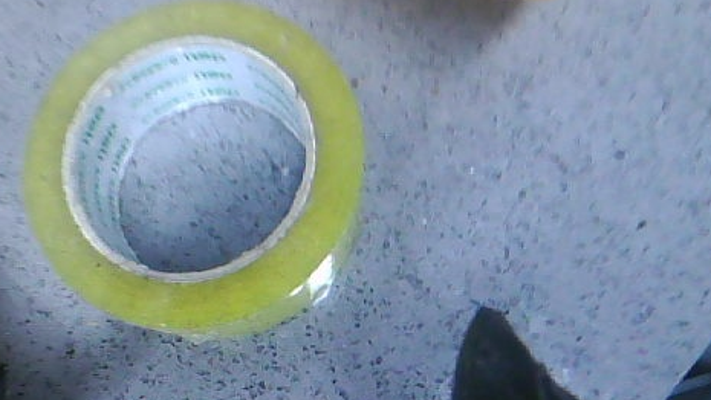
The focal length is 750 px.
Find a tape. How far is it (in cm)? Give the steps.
Position in the image: (185, 55)
Endpoints: (167, 330), (222, 1)
Size in the image = √((222 − 167)² + (330 − 1)²) = 334 px
Actual size ≈ 10.9 cm
Distance from the camera = focal length × actual size / size in the image = 750 × 10.9 / 334 = 24.5 cm
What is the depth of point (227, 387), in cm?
26.5
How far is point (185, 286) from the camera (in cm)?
22.7
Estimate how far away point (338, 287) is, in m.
0.267
